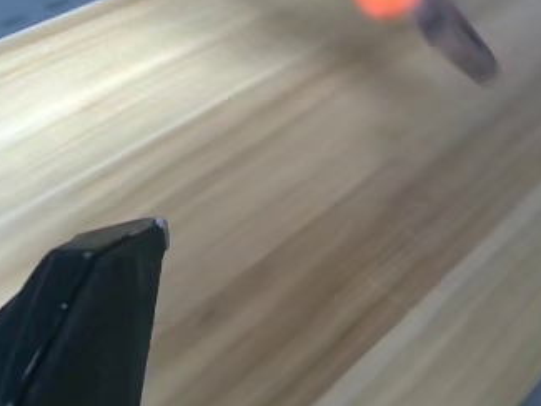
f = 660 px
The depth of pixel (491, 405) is 240 millimeters.
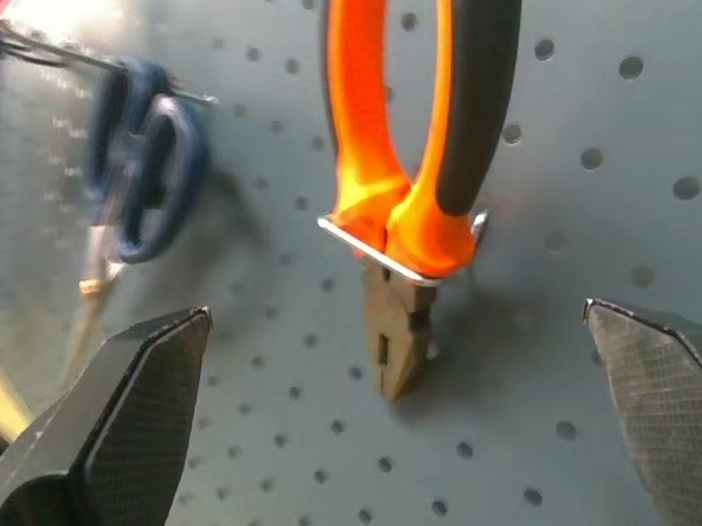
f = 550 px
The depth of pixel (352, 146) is 130 millimeters.
